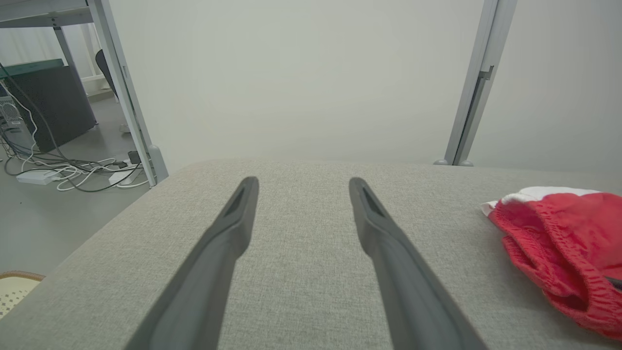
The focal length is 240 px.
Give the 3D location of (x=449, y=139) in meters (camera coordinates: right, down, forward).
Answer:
(0.397, -0.084, 0.672)

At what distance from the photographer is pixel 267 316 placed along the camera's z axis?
0.19m

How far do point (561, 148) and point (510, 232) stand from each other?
672 mm

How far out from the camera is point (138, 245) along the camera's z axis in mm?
268

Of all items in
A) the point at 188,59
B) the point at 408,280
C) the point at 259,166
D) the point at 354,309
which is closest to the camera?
the point at 408,280

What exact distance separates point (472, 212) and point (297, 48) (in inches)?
21.69

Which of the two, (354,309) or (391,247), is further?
(354,309)

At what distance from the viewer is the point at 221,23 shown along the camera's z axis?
0.62m

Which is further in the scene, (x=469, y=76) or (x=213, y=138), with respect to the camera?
(x=213, y=138)

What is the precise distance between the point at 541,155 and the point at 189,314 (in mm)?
906

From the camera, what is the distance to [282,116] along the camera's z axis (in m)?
0.72

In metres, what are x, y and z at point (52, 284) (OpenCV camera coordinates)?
(-0.266, 0.119, 0.229)

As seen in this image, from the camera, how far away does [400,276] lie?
0.208 feet

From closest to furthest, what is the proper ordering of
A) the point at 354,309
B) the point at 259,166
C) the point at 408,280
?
the point at 408,280 < the point at 354,309 < the point at 259,166

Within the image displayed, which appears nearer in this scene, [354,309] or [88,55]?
[354,309]

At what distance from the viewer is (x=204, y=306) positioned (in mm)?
57

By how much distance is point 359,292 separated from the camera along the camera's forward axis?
204mm

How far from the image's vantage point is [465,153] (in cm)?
68.6

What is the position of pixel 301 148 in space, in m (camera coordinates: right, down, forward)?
(-0.030, -0.067, 0.763)

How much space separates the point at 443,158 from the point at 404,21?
0.39m

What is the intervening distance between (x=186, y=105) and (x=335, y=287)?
0.75m

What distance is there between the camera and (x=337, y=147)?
0.74 m

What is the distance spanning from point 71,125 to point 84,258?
194.5 cm
